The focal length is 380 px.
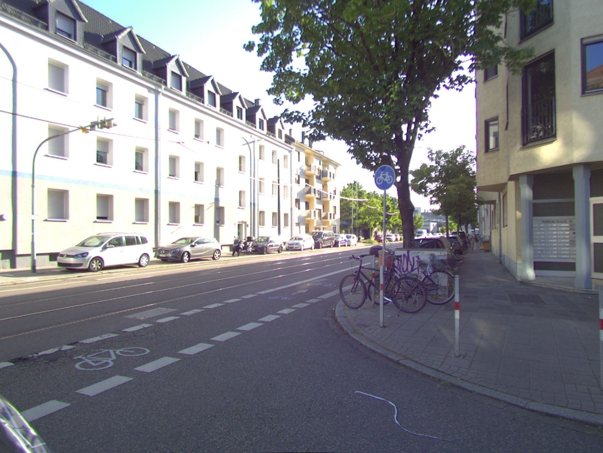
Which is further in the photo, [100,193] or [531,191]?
[100,193]

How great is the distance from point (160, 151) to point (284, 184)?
18104mm

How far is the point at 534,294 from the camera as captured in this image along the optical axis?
25.2ft

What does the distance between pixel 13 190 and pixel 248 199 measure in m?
19.1

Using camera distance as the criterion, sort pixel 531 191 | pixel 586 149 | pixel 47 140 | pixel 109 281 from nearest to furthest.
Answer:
pixel 586 149, pixel 531 191, pixel 109 281, pixel 47 140

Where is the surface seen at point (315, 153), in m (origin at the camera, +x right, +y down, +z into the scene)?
(1.80, -9.32, 49.27)

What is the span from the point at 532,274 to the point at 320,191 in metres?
41.1

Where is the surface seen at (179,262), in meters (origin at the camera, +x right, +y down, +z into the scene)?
(-6.63, 1.92, 20.49)

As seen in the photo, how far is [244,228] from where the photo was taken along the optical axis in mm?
33725

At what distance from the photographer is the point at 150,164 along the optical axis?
23850 mm

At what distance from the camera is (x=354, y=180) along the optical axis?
231 ft

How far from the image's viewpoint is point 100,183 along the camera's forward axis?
67.7ft

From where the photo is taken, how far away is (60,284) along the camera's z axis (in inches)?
462

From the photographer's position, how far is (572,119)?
8.38 meters

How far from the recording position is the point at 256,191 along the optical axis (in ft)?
115

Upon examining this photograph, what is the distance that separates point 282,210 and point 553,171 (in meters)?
30.6

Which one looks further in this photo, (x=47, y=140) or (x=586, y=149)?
(x=47, y=140)

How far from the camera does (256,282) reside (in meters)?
11.3

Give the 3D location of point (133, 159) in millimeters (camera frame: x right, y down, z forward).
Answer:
(-10116, -3895, 22747)

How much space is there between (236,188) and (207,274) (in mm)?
19576

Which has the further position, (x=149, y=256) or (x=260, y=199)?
(x=260, y=199)

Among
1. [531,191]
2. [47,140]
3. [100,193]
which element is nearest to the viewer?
[531,191]

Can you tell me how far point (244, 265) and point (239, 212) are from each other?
52.0ft
